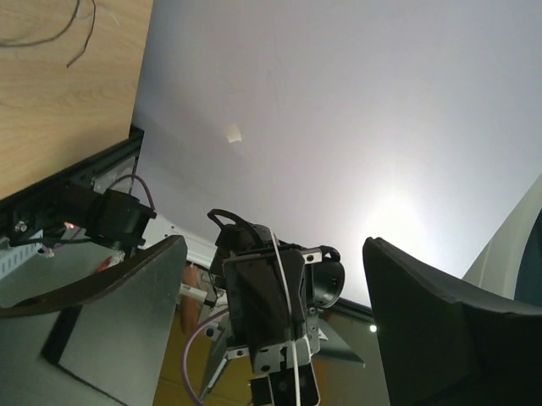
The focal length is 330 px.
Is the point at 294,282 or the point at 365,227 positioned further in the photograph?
the point at 365,227

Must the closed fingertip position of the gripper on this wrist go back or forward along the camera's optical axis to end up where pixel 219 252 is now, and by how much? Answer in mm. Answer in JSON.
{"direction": "forward", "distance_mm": 263}

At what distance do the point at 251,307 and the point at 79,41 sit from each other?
0.450 meters

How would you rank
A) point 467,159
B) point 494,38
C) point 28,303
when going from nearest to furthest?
point 28,303 → point 494,38 → point 467,159

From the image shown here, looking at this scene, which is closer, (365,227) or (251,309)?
(251,309)

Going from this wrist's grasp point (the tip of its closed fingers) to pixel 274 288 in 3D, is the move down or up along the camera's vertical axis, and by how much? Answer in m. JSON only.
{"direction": "down", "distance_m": 0.041}

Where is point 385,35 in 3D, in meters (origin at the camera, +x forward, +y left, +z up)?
(0.683, -0.237, 0.349)

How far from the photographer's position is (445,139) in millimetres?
763

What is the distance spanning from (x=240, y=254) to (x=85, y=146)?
454 millimetres

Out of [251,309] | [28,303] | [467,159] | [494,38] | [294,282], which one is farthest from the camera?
[467,159]

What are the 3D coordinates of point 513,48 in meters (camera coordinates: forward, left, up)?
(0.675, -0.498, 0.320)

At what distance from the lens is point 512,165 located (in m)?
0.778

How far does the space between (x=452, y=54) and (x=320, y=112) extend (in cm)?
29.5

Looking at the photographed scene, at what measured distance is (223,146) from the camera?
812 millimetres

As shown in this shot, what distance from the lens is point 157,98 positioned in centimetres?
77.5

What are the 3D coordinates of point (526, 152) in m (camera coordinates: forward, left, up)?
(0.762, -0.593, 0.119)

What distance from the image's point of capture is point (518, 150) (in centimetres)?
76.3

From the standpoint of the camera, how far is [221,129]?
0.795m

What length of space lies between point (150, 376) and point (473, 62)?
32.61 inches

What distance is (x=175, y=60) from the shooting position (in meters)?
0.736

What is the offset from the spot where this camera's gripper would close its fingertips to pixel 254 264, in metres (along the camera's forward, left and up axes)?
(0.101, 0.007, -0.028)

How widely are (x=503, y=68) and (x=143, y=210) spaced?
771mm

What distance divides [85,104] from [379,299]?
22.40 inches

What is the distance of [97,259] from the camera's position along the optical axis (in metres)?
0.815

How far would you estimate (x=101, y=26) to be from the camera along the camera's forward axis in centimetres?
49.5

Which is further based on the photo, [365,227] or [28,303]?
[365,227]

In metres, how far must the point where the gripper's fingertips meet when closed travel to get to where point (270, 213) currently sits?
0.731
